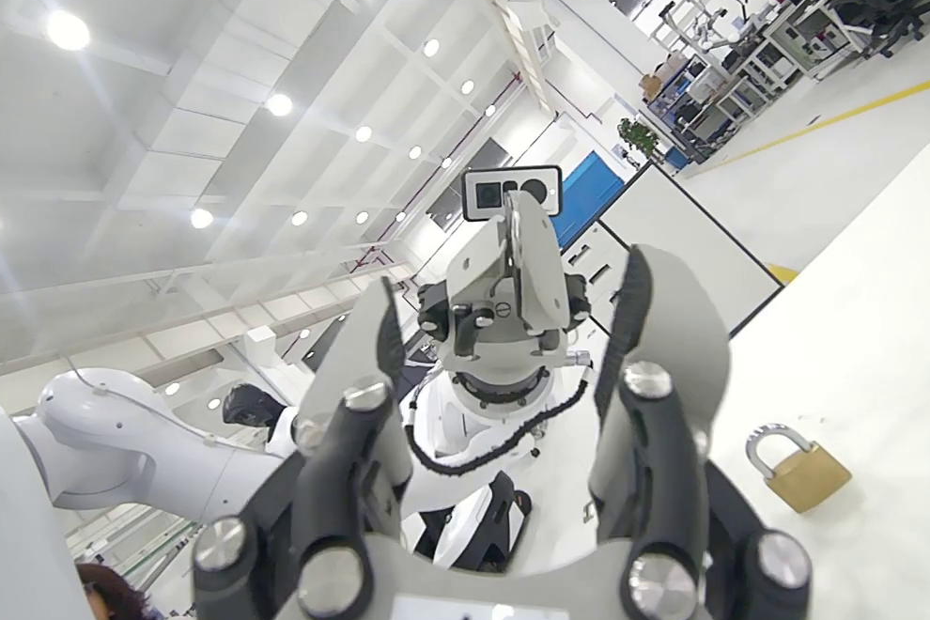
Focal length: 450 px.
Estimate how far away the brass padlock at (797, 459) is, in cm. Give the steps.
True size ≈ 4.2 cm
Edges: (769, 488), (815, 442)
Size in the image = sqrt((815 - 769)^2 + (488 - 442)^2) = 65 px
Distance = focal length * true size / size in the image = 450 * 4.2 / 65 = 29.1 cm
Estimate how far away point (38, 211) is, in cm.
290.6
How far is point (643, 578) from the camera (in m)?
0.056
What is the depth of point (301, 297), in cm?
604.6
